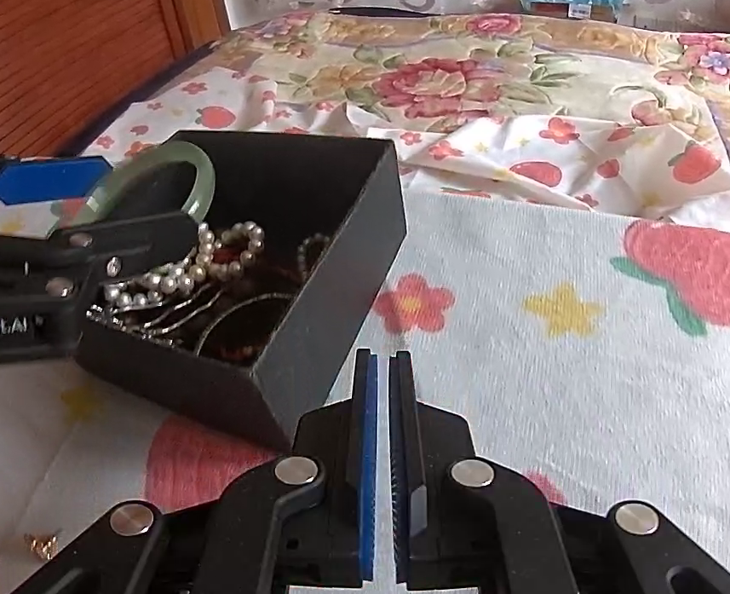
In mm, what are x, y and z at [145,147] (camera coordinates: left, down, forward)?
(391, -256, 844)

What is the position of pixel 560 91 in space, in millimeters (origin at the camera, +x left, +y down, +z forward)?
(-377, -390, 908)

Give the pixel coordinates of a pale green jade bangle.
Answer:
[194,167]

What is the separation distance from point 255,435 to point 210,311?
0.069 m

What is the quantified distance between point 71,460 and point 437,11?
6.728 feet

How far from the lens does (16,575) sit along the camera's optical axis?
15.8 centimetres

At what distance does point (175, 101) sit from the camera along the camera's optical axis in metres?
0.969

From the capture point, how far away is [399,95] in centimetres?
97.3

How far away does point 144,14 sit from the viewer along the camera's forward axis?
3.576ft

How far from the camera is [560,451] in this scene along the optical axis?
0.566 feet

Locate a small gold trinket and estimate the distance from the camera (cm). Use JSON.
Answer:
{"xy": [43, 546], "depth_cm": 16.8}

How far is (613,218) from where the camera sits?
24.7cm

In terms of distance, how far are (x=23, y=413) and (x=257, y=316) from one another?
13.4 cm

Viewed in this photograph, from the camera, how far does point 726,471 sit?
5.88 inches

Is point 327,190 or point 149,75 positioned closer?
point 327,190

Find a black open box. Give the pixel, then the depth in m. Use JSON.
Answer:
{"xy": [335, 312], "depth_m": 0.194}

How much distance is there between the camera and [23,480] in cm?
19.1

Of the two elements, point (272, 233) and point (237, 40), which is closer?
point (272, 233)

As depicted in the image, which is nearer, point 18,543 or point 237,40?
point 18,543
